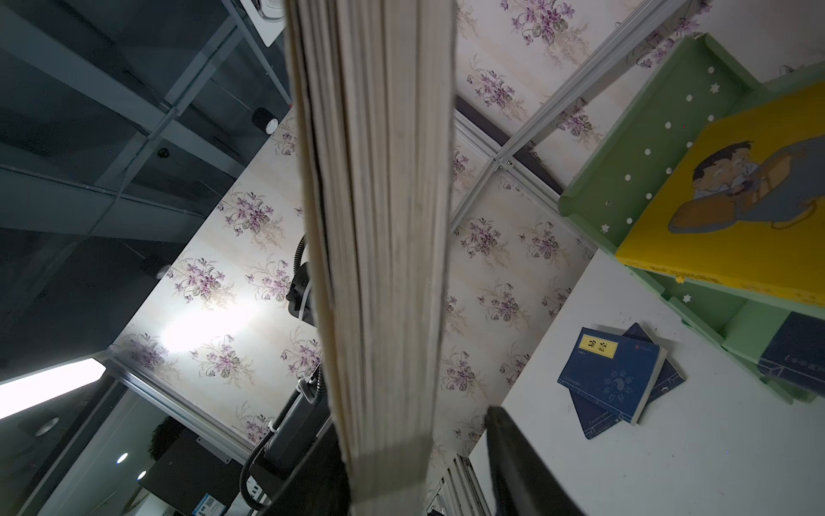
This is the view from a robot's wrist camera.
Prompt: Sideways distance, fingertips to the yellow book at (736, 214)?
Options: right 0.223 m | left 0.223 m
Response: right 0.223 m

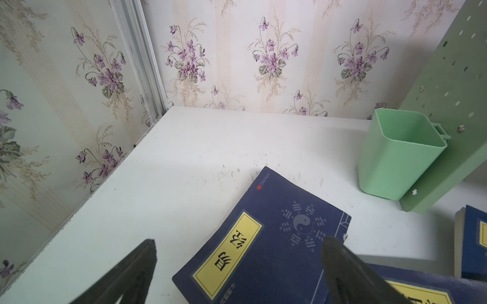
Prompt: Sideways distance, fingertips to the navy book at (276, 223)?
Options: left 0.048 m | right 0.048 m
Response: right 0.048 m

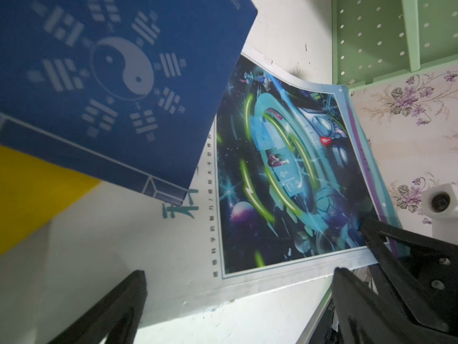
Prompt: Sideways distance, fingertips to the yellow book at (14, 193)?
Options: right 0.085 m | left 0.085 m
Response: left 0.085 m

